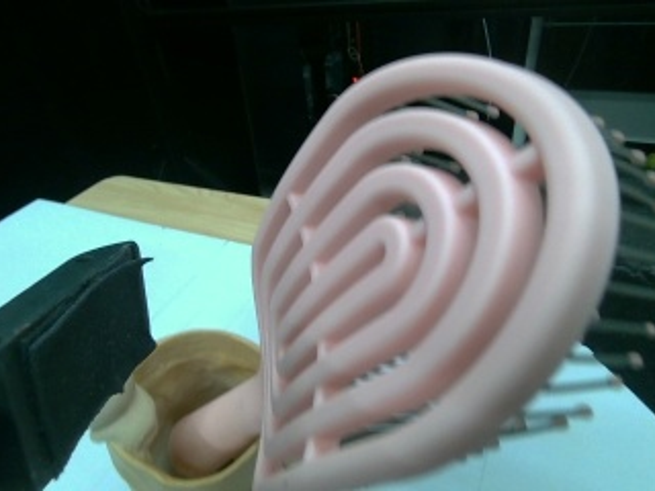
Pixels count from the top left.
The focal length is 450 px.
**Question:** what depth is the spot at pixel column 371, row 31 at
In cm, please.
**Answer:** About 172.1 centimeters from the camera.

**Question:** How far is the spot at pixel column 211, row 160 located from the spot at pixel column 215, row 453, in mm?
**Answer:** About 1433 millimeters, straight-line.

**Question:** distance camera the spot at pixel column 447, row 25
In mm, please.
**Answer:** The spot at pixel column 447, row 25 sits about 1446 millimeters away.

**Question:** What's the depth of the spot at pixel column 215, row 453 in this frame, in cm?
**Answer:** I'd estimate 16.8 centimeters.

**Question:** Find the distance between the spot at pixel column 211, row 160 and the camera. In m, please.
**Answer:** Maybe 1.509 meters.

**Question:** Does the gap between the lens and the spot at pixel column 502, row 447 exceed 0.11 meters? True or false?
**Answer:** true

